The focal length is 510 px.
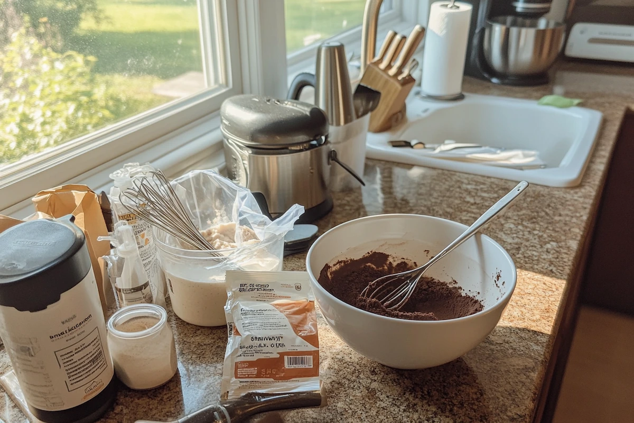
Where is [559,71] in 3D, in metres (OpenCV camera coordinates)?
(0.92, -0.53, 1.95)

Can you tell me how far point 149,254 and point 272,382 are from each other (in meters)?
0.28

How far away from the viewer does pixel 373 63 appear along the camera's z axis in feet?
4.26

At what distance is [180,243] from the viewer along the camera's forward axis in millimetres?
693

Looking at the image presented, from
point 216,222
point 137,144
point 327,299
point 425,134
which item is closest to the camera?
point 327,299

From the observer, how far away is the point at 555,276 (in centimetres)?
79

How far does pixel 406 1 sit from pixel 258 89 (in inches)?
46.1

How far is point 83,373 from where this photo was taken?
502 millimetres

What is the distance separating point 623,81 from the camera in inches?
70.8

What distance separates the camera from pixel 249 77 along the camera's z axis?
1203 mm

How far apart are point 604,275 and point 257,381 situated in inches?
63.0

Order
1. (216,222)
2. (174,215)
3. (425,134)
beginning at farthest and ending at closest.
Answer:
(425,134), (216,222), (174,215)

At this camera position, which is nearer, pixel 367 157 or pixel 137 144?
pixel 137 144

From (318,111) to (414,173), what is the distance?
0.36m

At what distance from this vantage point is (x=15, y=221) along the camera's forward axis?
24.6 inches

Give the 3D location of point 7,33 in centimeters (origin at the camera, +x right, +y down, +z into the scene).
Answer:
(-45, -26, 75)

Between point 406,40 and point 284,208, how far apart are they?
25.8 inches

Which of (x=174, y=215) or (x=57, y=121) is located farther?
(x=57, y=121)

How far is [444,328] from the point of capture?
516 mm

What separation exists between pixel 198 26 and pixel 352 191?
1.66 ft

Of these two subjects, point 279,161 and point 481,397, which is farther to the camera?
point 279,161

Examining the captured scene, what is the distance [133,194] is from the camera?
65 centimetres

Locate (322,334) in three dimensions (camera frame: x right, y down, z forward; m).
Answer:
(0.01, 0.16, 0.68)
